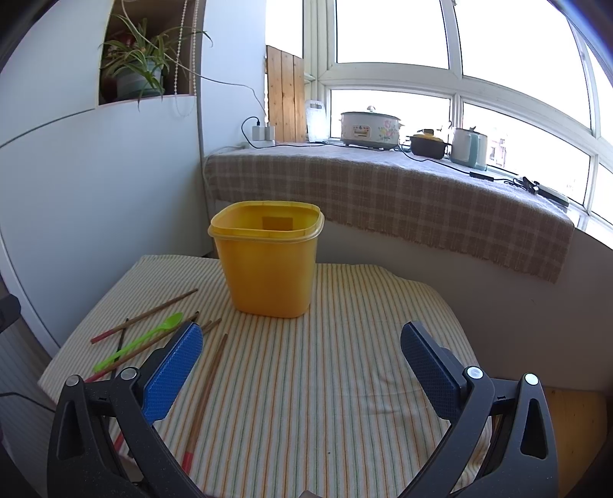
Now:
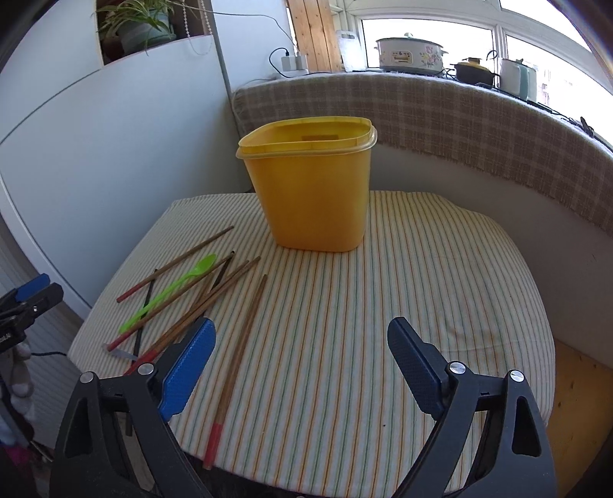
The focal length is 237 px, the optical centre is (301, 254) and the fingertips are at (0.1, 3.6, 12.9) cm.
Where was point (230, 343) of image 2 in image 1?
[197, 388]
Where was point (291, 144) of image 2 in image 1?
[253, 230]
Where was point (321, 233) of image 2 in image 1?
[273, 302]
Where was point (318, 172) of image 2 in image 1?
[273, 255]
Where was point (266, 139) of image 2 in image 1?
[233, 218]
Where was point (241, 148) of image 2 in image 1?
[212, 227]
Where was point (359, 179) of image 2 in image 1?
[307, 260]
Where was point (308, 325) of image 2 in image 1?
[262, 376]
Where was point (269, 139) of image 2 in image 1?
[235, 218]
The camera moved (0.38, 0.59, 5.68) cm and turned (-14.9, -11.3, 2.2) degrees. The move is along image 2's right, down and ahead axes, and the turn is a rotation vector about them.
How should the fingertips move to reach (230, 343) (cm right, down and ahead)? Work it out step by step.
Match in image 1: (197, 388)
Lens distortion: too large to triangulate
Depth by eye ≈ 21.6 cm
Right of the camera ≈ -7.1 cm
Down from the camera ≈ 8.8 cm
From the fingertips = (right, down, depth) − fingertips = (-7.1, 8.8, 21.6) − (0.1, 3.6, 12.9) = (-7.2, 5.2, 8.7) cm
Would the fingertips close on that exact spot? no
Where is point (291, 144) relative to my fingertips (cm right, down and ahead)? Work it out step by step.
Match in image 1: (253, 230)
Lens distortion: too large to triangulate
Depth by eye ≈ 18.9 cm
Right of the camera ≈ -0.9 cm
Down from the camera ≈ -9.6 cm
From the fingertips = (right, down, depth) − fingertips = (-0.9, -9.6, 18.9) − (0.1, 3.6, 12.9) = (-1.0, -13.2, 6.0) cm
Would the fingertips close on that exact spot? no
